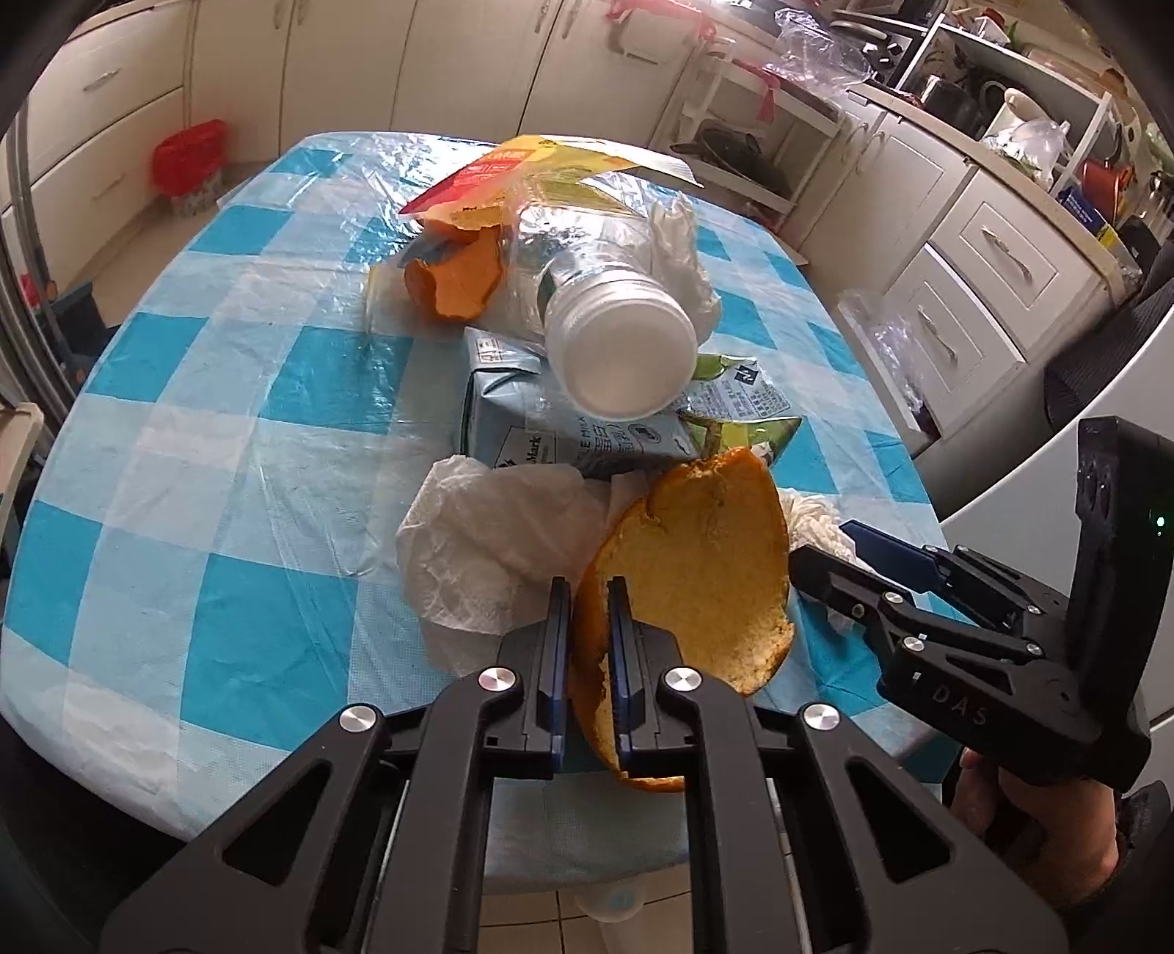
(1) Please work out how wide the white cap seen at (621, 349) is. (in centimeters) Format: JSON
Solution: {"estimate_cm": 3.6}
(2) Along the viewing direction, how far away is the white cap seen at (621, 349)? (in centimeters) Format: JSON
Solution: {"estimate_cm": 10.7}
